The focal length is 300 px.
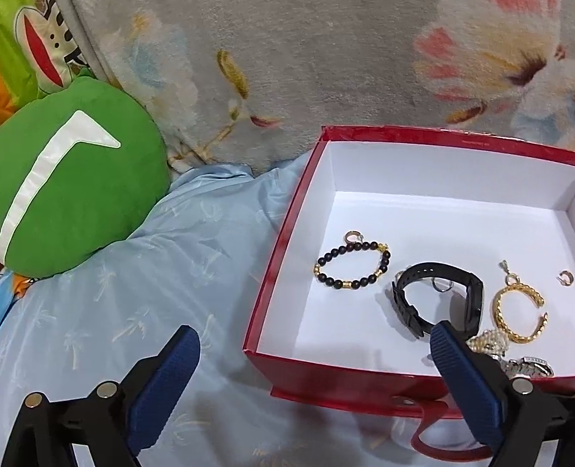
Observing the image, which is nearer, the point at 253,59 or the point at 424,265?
the point at 424,265

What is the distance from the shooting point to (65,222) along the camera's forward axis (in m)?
0.347

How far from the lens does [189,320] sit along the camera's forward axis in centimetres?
27.5

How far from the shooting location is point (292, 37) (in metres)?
0.284

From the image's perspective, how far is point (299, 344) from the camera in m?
0.239

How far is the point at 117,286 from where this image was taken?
0.324 metres

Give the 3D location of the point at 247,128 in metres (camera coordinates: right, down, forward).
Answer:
(-0.057, -0.145, 0.400)

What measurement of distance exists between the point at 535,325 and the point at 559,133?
269 millimetres

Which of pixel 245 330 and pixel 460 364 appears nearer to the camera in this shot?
pixel 460 364

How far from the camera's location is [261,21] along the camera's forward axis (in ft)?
0.895

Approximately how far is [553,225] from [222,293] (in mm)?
388

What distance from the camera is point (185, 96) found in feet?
1.232

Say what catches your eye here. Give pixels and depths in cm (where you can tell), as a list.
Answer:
- green round cushion (63, 191): 34.0 cm
- grey floral blanket (313, 19): 26.3 cm
- gold chain hoop (518, 313)
- small earring (566, 277): 21.0 cm
- black watch (435, 301): 23.6 cm
- red box (283, 245): 20.9 cm

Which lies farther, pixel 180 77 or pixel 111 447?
pixel 180 77

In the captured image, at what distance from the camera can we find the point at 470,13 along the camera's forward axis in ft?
0.664

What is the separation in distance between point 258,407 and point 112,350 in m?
0.168

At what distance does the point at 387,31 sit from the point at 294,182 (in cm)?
21.1

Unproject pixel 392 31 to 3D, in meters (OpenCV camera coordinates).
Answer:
(0.105, -0.214, 0.252)
